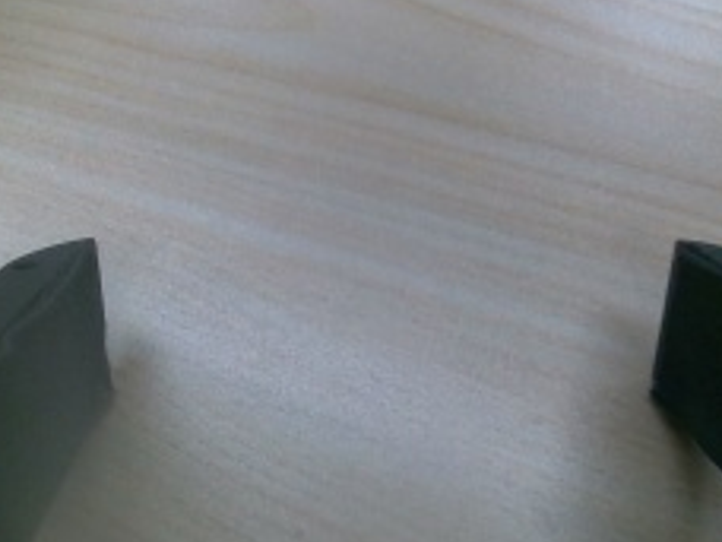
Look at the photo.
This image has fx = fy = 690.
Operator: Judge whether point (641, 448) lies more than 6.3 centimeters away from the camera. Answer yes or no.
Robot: yes
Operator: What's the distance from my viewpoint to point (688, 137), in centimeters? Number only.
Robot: 12.8
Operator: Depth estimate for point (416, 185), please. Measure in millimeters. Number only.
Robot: 122
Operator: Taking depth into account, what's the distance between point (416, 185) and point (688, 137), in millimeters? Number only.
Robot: 52
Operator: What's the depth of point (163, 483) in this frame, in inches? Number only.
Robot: 3.9
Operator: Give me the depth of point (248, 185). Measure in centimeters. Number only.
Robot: 12.0
